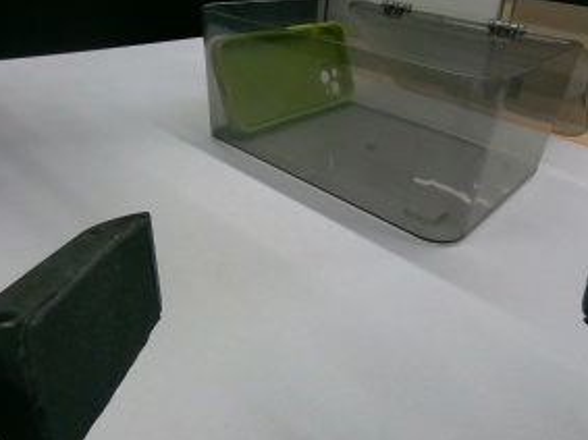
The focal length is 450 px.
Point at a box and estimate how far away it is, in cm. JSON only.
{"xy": [402, 102], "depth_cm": 23.6}
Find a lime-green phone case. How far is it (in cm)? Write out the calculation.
Location: (285, 79)
Opposite edges: (275, 31), (290, 119)
Apparent span = sqrt((290 - 275)**2 + (119 - 31)**2) = 89 px
Physical span ~ 5.5 cm
Distance from the camera = focal length * physical span / apparent span = 450 * 5.5 / 89 = 27.8 cm
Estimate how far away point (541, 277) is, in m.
0.241
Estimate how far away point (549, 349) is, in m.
0.197
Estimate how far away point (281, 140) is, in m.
0.308
